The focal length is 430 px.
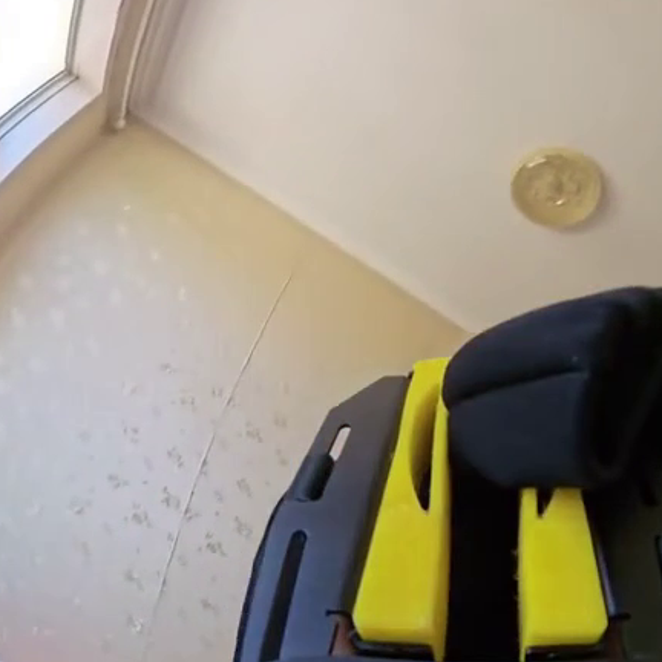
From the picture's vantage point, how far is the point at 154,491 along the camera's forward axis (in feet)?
6.390

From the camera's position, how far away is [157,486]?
6.437 ft

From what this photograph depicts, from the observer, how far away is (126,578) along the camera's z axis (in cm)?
173.3

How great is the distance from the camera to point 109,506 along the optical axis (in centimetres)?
185.2

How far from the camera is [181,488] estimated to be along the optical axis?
1998 mm

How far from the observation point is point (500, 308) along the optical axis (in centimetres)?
254.4

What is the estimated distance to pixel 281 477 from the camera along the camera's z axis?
215.7 centimetres

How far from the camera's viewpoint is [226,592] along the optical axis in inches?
72.40
